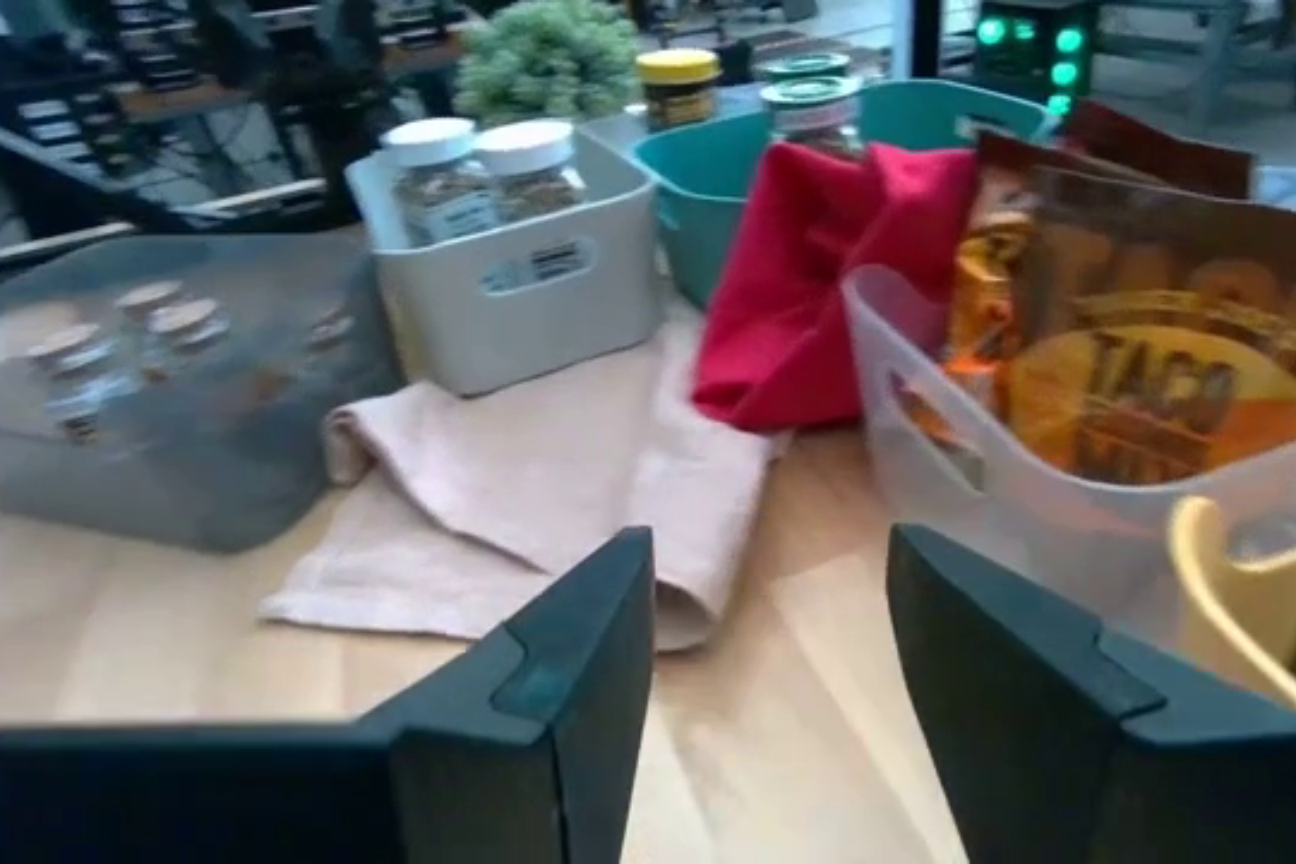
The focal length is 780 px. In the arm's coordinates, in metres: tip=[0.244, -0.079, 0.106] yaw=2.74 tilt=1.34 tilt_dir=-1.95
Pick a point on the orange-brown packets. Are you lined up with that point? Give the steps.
Orange-brown packets: at (1177, 361)
Going straight down, the gripper lands: below the image
Offset right in the image: about 0.107 m
Offset up in the image: about 0.088 m
Image right, in the arm's axes = (cos(yaw), sin(yaw)) = (cos(2.74), sin(2.74)) = (-0.920, 0.391)
Image up, in the arm's axes = (-sin(yaw), cos(yaw)) = (-0.391, -0.920)
Move = offset right * image right + offset up * image up = 0.107 * (-0.920, 0.391) + 0.088 * (-0.391, -0.920) = (-0.133, -0.039) m
New position = tip + move = (0.244, -0.079) + (-0.133, -0.039) = (0.111, -0.118) m
Distance to move = sqrt((-0.133)^2 + (-0.039)^2) = 0.139 m
Lined up (within 0.02 m)? 0.139 >= 0.02, so no
